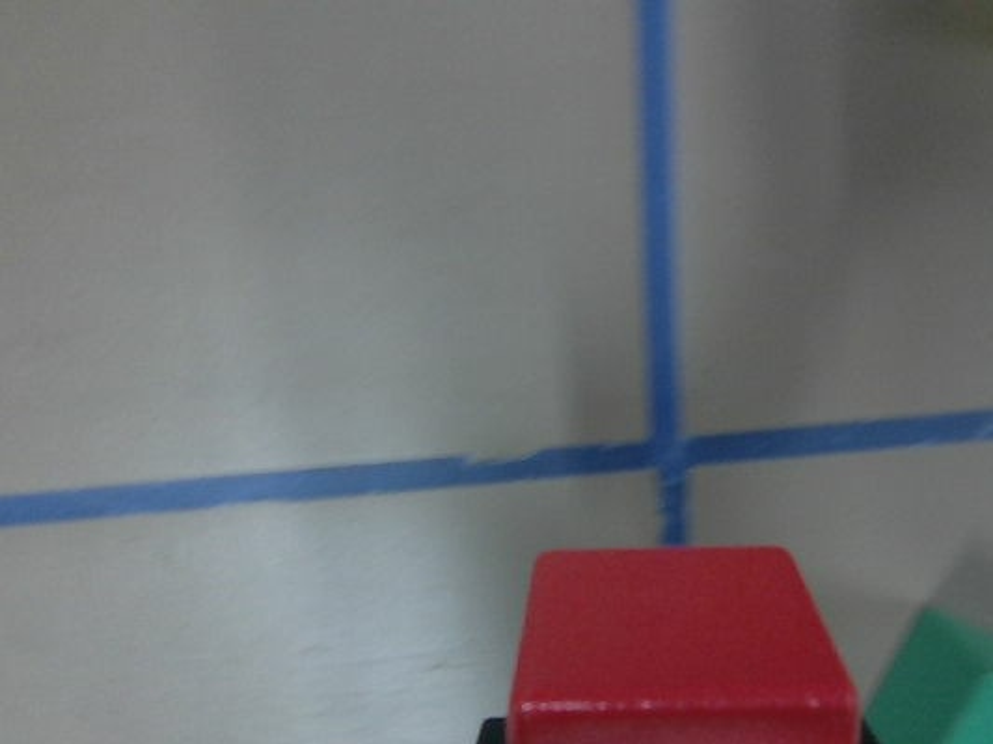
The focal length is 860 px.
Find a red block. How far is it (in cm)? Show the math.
Position in the image: (684, 726)
Edges: (509, 721), (857, 721)
Apparent size = 857 − 509 = 348 px
Actual size ≈ 4.8 cm
Depth = focal length × actual size / apparent size = 860 × 4.8 / 348 = 11.9 cm
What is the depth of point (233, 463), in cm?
26.6
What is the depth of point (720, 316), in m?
0.263
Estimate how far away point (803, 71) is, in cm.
24.8
